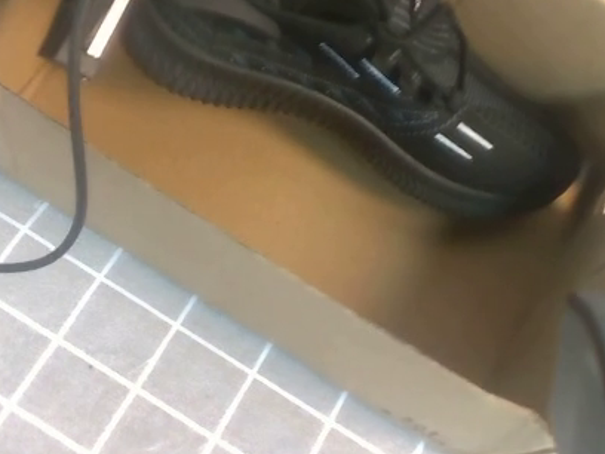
Query: For my depth test, please say which of point (453, 304) and point (599, 367) is the farther object.
Result: Point (453, 304) is further away.
Query: As seen in the photo, which lies farther from the camera: point (590, 331) or point (436, 107)?
Result: Farther: point (436, 107)
Query: Tell me how far into the scene point (80, 0) sits, measured from the camera. In cm, please. No need to be exact.
Result: 34 centimetres from the camera.
Query: Do you think point (230, 54) or point (338, 168) is closer to the camera?
Result: point (230, 54)
